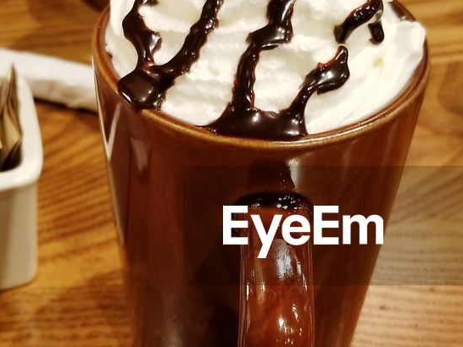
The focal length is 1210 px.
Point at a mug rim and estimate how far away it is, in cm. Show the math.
Pixel: (269, 143)
Opposite edges: (113, 90), (421, 94)
Size in pixels = sqrt((421 - 113)^2 + (94 - 90)^2) = 308 px
Real size: about 7.9 cm
Depth = focal length * real size / size in pixels = 1210 * 7.9 / 308 = 31.0 cm
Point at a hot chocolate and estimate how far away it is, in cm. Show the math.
Pixel: (268, 27)
Opposite edges: (107, 44), (417, 23)
Size in pixels = sqrt((417 - 107)^2 + (44 - 23)^2) = 311 px
Real size: about 8.4 cm
Depth = focal length * real size / size in pixels = 1210 * 8.4 / 311 = 32.7 cm
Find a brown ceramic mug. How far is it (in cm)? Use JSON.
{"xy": [231, 297], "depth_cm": 33.7}
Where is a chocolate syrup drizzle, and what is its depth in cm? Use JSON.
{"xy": [258, 40], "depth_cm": 31.5}
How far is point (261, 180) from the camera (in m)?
0.306
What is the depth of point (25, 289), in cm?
43.8
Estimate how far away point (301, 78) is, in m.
0.316
